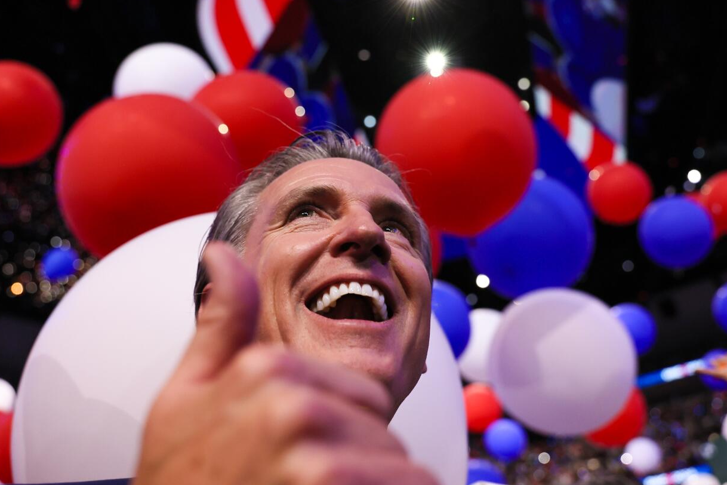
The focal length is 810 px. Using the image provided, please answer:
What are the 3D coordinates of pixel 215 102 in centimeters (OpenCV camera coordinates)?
(-50, -47, 273)

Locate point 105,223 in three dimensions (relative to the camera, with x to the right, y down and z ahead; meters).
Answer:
(-0.69, -0.05, 2.21)

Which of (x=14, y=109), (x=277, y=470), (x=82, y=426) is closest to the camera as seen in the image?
(x=277, y=470)

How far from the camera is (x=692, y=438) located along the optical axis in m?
12.7

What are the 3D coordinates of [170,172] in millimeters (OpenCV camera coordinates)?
(-506, -183, 2147)

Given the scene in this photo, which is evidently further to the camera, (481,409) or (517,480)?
(517,480)

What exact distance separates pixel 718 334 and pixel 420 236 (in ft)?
41.3

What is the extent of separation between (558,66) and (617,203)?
7.86ft

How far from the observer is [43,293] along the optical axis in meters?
11.7

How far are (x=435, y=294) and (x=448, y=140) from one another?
906 millimetres

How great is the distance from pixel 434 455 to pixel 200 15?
444 centimetres

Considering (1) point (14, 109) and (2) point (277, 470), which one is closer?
(2) point (277, 470)

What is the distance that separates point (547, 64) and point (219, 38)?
281 centimetres

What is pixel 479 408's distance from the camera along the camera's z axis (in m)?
5.18

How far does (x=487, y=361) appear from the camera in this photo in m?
3.88

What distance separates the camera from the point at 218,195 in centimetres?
222

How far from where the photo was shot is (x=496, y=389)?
3.71 m

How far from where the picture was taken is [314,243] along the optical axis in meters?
1.04

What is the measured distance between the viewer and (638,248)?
11.7 metres

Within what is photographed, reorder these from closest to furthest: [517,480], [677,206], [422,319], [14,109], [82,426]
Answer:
[422,319]
[82,426]
[14,109]
[677,206]
[517,480]

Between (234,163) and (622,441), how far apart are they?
3.50 metres

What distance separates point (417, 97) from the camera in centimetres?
288

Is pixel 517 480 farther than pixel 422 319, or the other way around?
pixel 517 480
